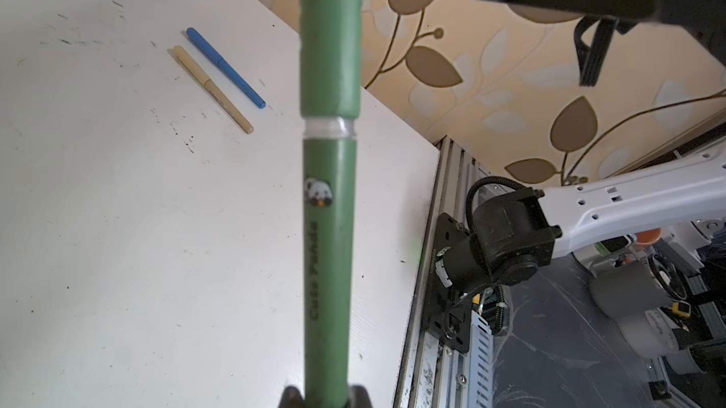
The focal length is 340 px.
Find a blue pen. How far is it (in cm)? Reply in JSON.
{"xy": [225, 67], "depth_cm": 45.8}
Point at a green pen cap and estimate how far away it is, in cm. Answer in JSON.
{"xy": [332, 12], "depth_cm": 6.3}
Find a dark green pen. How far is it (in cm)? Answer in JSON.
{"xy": [327, 250], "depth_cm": 7.1}
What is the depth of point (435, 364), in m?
0.398
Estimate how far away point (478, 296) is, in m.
0.483
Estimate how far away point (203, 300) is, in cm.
30.8
